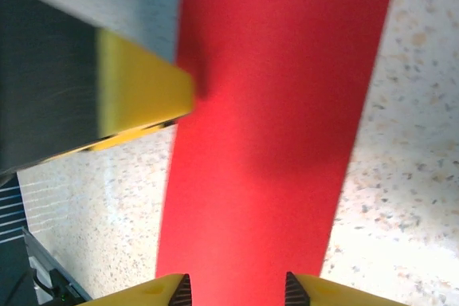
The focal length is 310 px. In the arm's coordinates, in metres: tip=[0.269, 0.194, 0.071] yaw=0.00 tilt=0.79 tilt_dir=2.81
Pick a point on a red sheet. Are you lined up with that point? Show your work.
Red sheet: pixel (277, 52)
Spot straight below the gripper: (336, 228)
Gap right in the picture ≈ -0.027 m
Gap up in the picture ≈ 0.075 m
Picture right, in the arm's axes = (cos(yaw), sin(yaw)) = (cos(0.00), sin(0.00)) = (1.000, 0.000)
Picture up, in the arm's axes = (-sin(yaw), cos(yaw)) = (0.000, 1.000)
Move = gap right × picture right + gap up × picture up = -0.027 × (1.000, 0.000) + 0.075 × (0.000, 1.000) = (-0.027, 0.075) m
Goal = tip + move = (0.269, 0.194) + (-0.027, 0.075) = (0.242, 0.269) m
Distance to move = √((-0.027)² + 0.075²) = 0.080 m
Lined up (within 0.02 m)? 0.080 ≥ 0.02, so no
